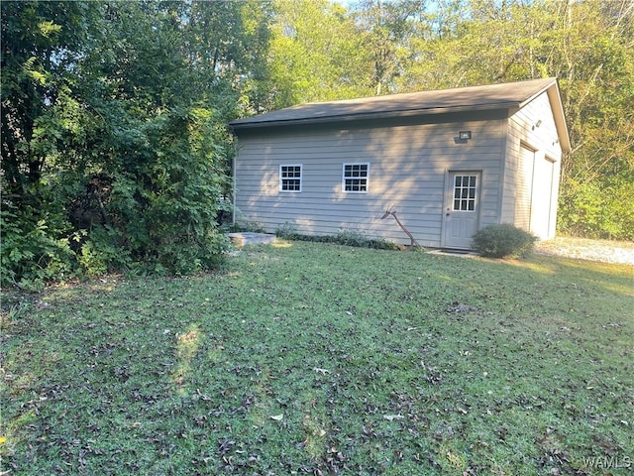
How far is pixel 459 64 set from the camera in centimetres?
1923

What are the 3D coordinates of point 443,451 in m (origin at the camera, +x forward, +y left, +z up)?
(2.13, -0.67, -1.13)

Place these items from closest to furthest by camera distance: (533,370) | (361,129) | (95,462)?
(95,462) → (533,370) → (361,129)

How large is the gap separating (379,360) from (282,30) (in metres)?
25.8

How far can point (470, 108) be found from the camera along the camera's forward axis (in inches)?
355

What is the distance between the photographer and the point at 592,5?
15.1m

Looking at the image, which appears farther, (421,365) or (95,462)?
(421,365)

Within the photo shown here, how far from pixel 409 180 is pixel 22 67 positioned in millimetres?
8149

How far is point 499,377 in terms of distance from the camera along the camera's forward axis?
298 centimetres

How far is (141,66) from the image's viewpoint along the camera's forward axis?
9039mm

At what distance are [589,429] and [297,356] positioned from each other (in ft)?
6.45

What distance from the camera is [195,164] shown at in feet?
18.6

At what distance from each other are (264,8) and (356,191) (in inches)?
497

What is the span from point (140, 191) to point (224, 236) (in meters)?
1.38

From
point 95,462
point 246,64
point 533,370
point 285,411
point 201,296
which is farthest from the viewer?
point 246,64

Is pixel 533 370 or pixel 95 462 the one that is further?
pixel 533 370

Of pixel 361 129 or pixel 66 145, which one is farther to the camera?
pixel 361 129

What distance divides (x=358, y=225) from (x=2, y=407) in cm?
931

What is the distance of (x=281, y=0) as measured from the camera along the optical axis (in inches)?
969

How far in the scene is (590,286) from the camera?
21.0 ft

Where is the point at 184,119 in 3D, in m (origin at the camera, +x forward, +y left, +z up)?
(5.58, 1.84, 1.64)

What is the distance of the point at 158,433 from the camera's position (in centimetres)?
218

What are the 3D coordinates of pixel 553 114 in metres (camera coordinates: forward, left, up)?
(12.74, -7.50, 3.91)
